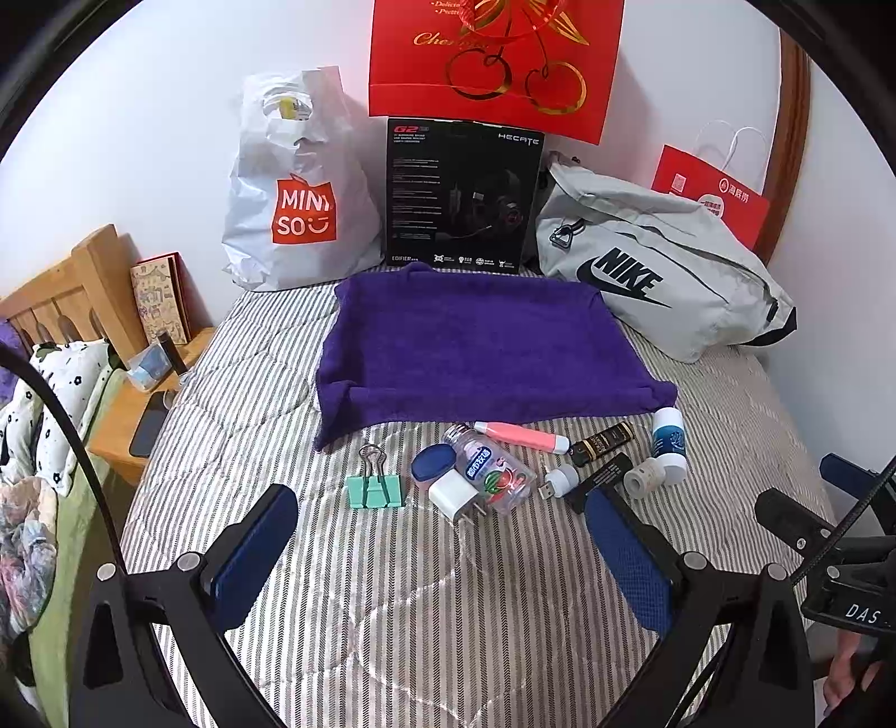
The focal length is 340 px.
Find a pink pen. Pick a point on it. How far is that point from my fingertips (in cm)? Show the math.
Where the fingertips would meet: at (442, 478), depth: about 13.1 cm
Pink pen: at (520, 437), depth: about 29.9 cm
Forward = object depth - fingertip depth = 29.9 - 13.1 = 16.8 cm
Right of the fingertips: about 6.9 cm
Down from the fingertips: about 0.9 cm
Distance = sqrt(forward^2 + right^2 + down^2) = sqrt(16.8^2 + 6.9^2 + 0.9^2) = 18.2 cm
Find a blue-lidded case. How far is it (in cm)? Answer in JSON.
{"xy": [432, 461], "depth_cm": 25.3}
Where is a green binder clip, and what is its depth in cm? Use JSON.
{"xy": [373, 487], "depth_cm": 25.6}
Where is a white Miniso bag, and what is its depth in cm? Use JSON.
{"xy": [296, 190], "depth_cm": 33.7}
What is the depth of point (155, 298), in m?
0.554
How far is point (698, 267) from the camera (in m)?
0.334
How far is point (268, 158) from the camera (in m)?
0.295
